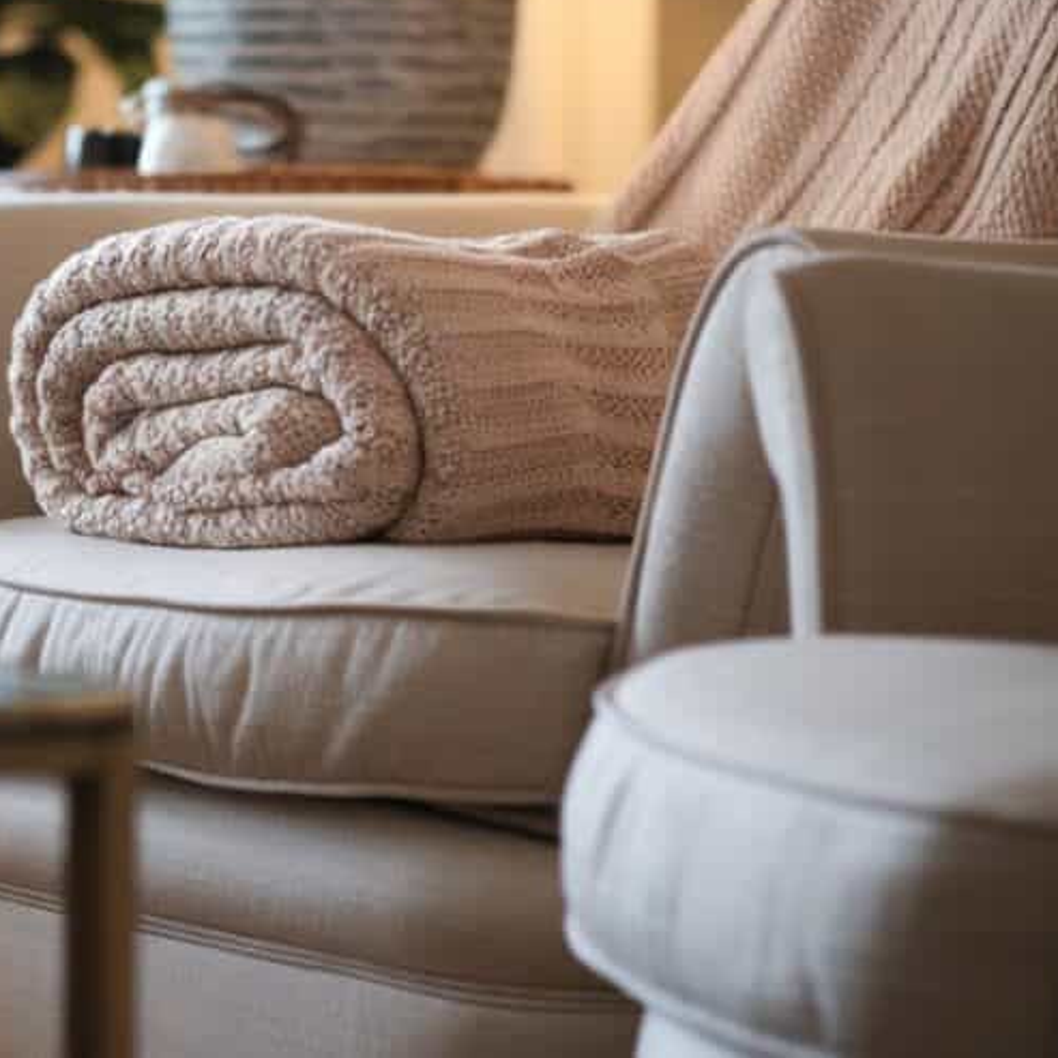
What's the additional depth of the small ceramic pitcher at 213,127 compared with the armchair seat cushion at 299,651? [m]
0.99 m
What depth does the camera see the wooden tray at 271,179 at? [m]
4.18 m
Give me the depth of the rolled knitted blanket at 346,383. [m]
3.40 m
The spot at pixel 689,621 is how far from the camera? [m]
3.16 m
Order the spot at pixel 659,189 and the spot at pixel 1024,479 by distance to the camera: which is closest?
The spot at pixel 1024,479
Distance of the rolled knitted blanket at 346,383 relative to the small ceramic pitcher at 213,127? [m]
0.86 m
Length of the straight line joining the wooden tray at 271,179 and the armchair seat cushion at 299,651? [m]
1.00 m
